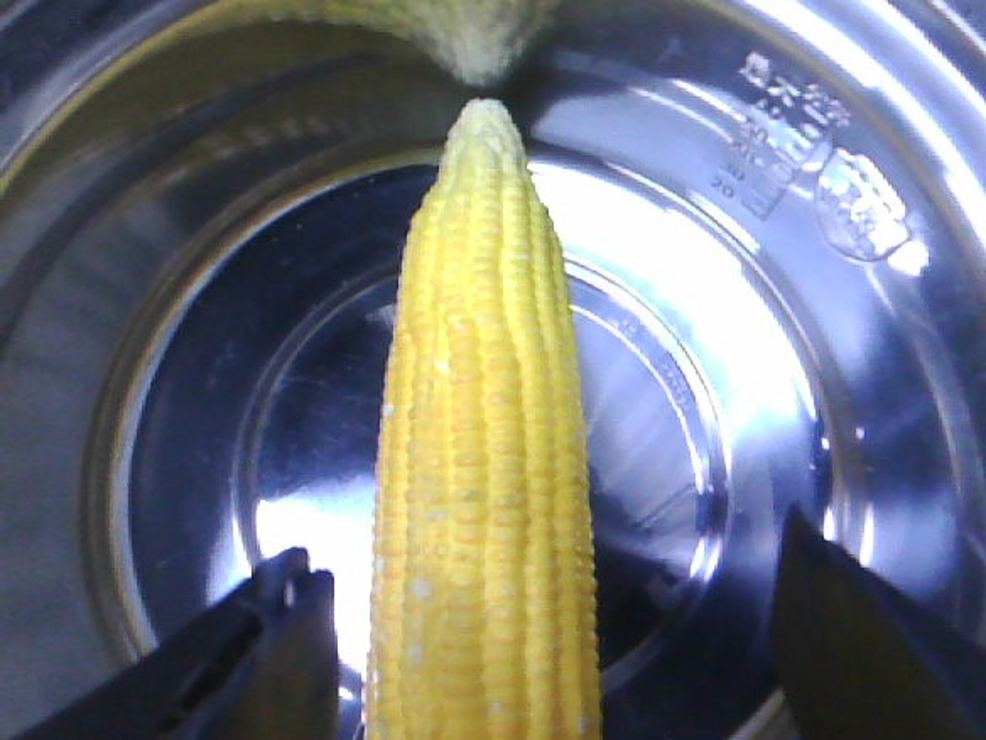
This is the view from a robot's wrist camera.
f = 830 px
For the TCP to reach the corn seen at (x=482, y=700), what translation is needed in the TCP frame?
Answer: Left 1.3 centimetres / down 4.2 centimetres / forward 2.7 centimetres.
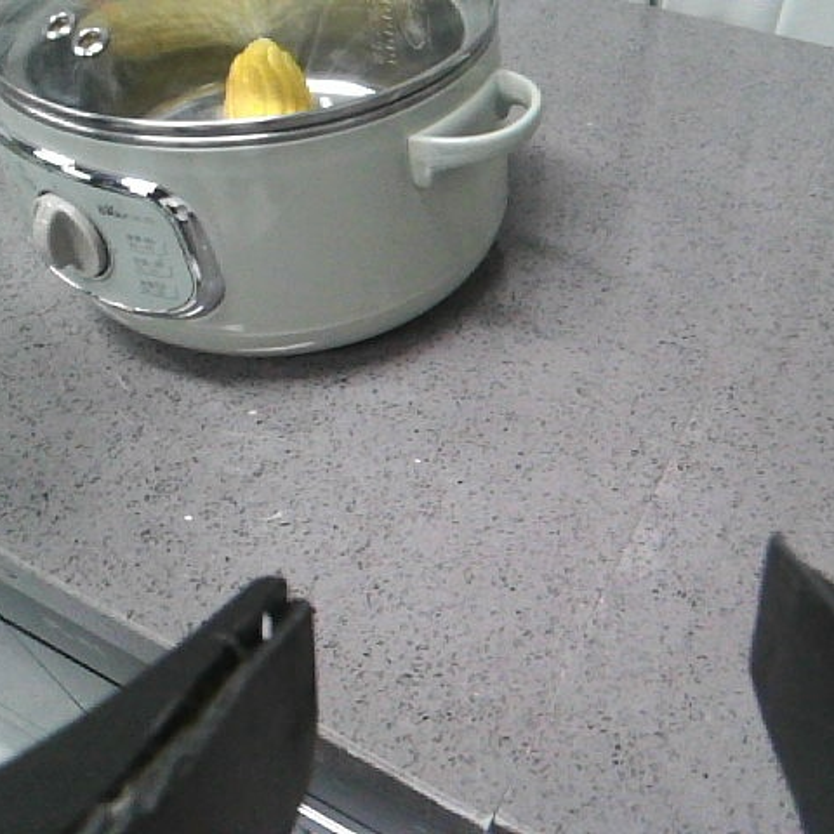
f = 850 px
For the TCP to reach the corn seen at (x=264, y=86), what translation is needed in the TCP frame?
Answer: Left 13.6 centimetres / up 6.5 centimetres / forward 38.3 centimetres.
